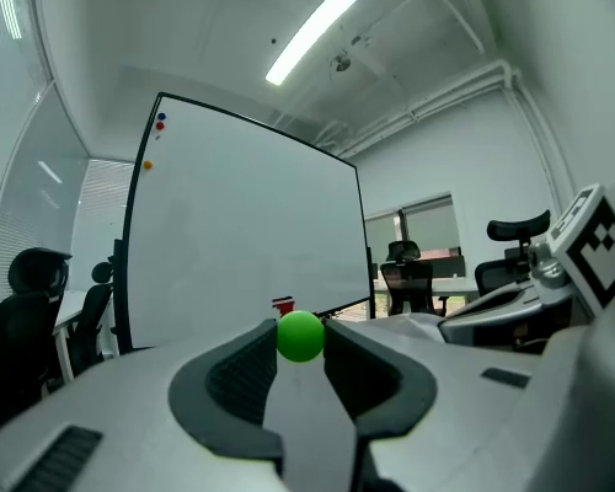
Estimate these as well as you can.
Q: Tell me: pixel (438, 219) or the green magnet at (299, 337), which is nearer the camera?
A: green magnet at (299, 337)
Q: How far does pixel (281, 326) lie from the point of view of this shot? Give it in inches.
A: 4.3
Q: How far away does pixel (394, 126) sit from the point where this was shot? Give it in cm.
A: 220.4
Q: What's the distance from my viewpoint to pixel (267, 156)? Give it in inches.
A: 29.6
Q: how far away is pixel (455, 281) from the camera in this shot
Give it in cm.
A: 167.8
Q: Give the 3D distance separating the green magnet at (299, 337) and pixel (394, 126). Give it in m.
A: 2.999
